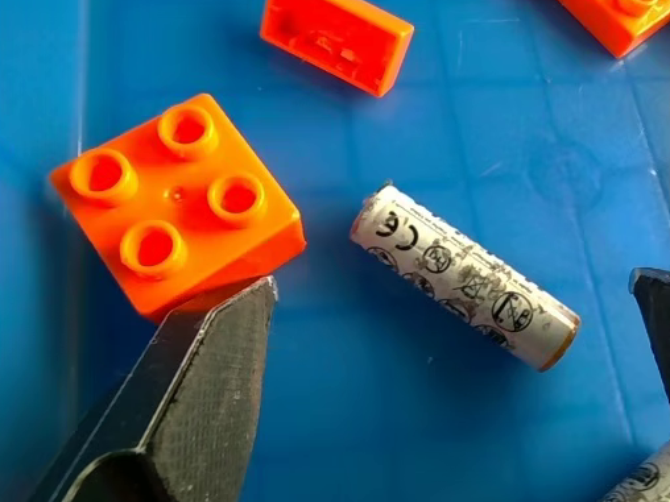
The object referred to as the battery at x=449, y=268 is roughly 4.9 cm long.
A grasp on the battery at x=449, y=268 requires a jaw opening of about 1.4 cm.
